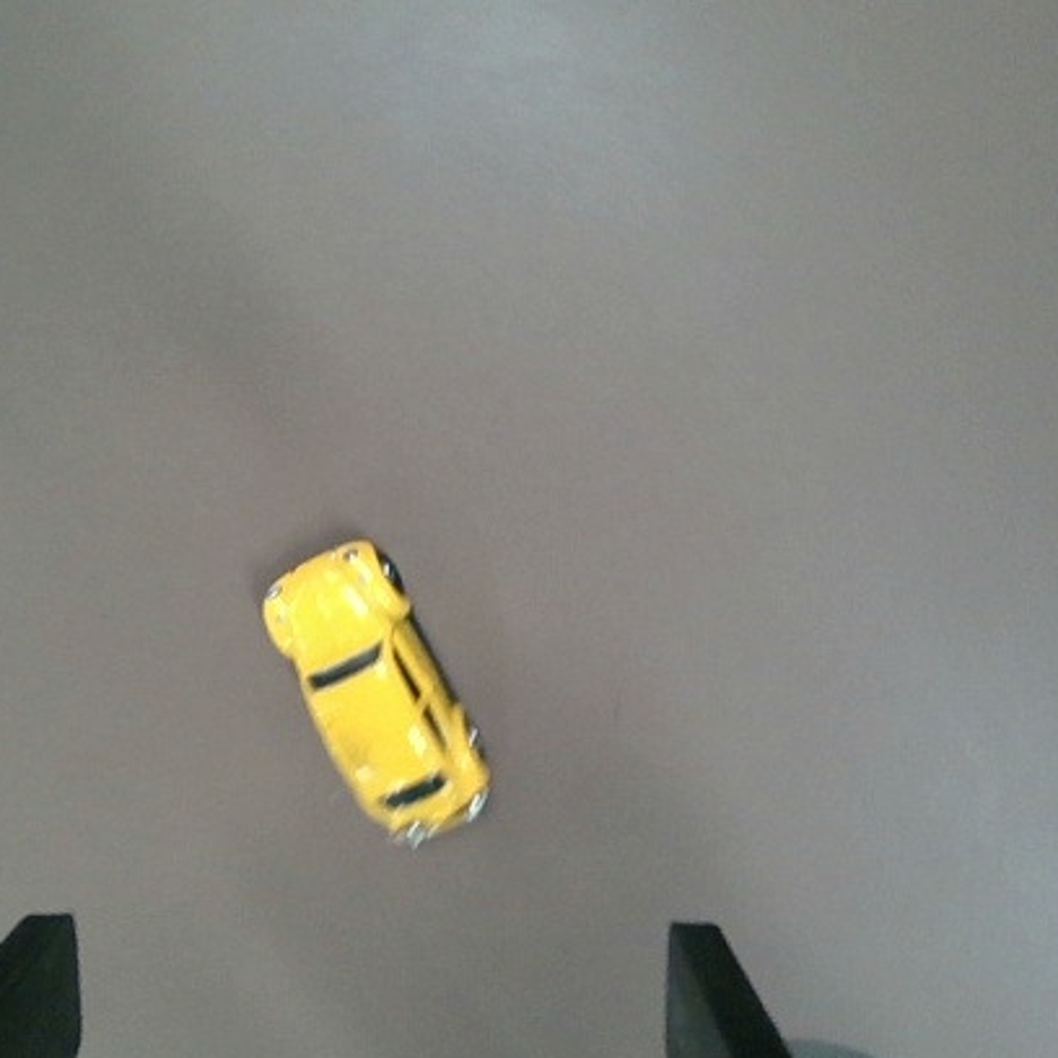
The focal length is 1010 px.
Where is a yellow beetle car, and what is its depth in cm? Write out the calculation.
Location: (403, 742)
Opposite edges: (311, 559), (446, 828)
Apparent size = √((446 - 311)² + (828 - 559)²) = 301 px
Real size ≈ 10.8 cm
Depth = focal length · real size / apparent size = 1010 · 10.8 / 301 = 36.2 cm
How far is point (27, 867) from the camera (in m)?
0.397
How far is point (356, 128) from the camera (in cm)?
33.3
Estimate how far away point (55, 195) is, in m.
0.347
